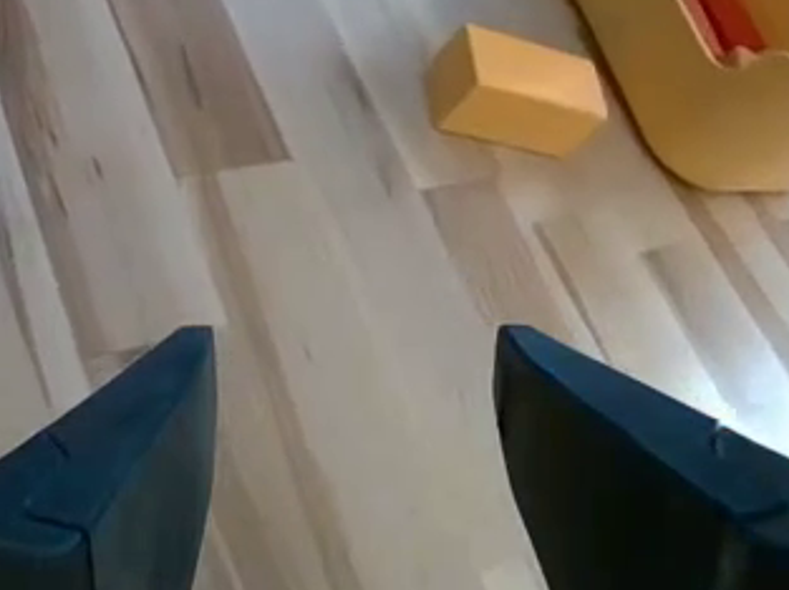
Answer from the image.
the orange block @ (515, 92) width (centimeters): 3.9
length (the orange block @ (515, 92)) (centimeters): 6.6
sensor-to-orange block @ (515, 92) distance (centimeters): 29.4
